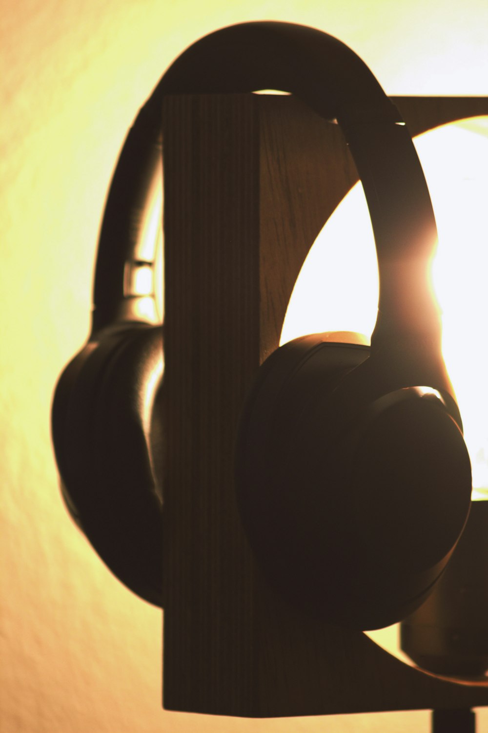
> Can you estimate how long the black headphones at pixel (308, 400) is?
18.4 cm
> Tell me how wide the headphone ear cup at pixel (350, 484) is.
7.2 cm
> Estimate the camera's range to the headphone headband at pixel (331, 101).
47.8 cm
